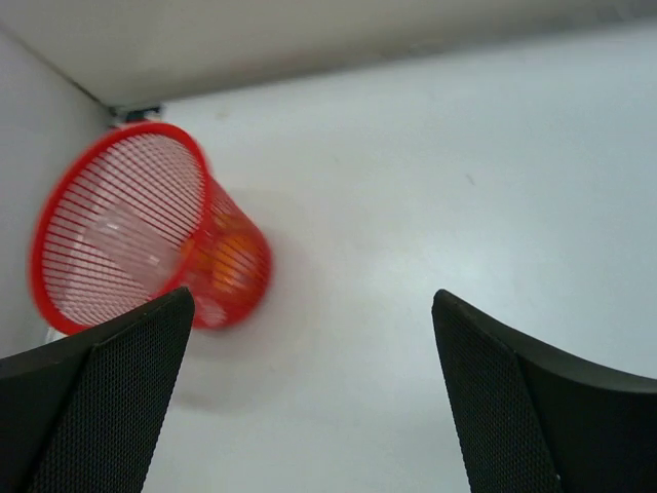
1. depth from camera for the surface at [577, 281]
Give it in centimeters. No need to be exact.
45
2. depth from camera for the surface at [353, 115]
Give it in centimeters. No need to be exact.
63
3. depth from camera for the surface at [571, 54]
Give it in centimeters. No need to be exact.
53
